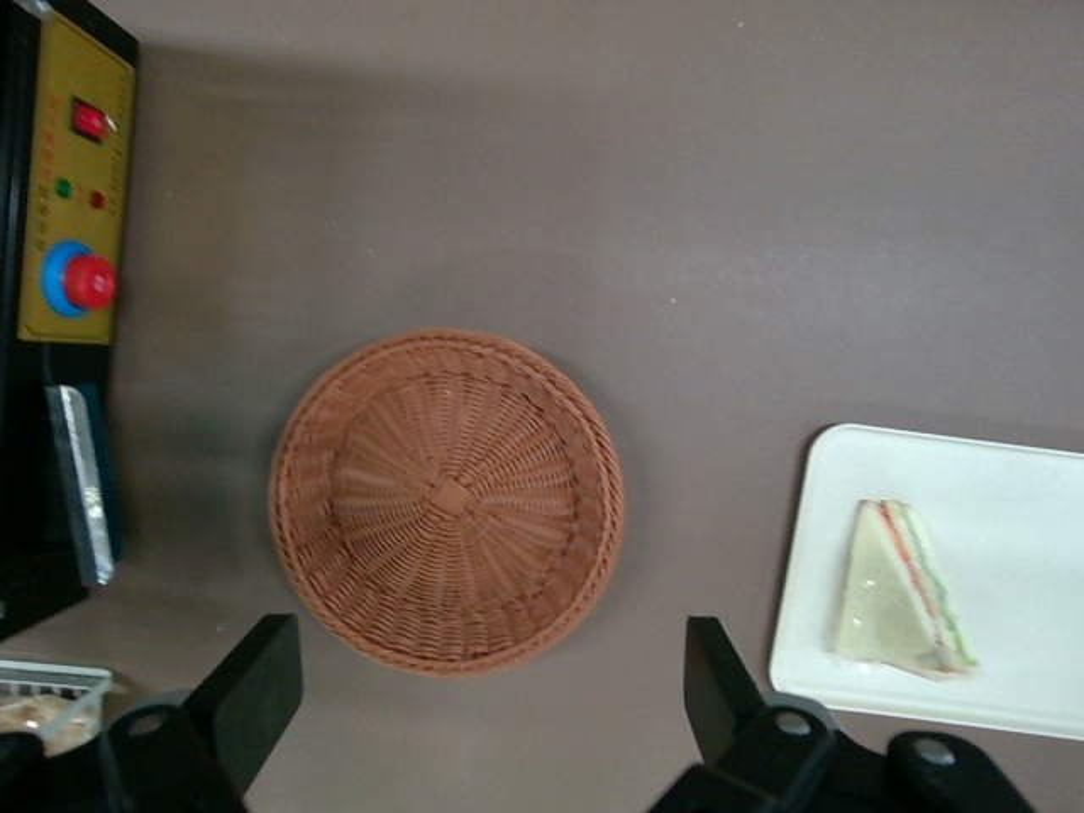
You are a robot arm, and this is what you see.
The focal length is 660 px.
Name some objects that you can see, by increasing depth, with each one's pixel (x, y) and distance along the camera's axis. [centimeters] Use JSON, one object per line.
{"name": "black yellow control box", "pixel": [68, 77], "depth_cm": 46.3}
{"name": "sandwich wedge", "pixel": [896, 610], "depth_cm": 55.7}
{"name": "brown wicker basket", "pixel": [442, 502], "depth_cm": 58.1}
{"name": "white rectangular plate", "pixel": [1005, 522], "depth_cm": 58.8}
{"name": "white plastic basket", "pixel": [87, 688], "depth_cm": 59.7}

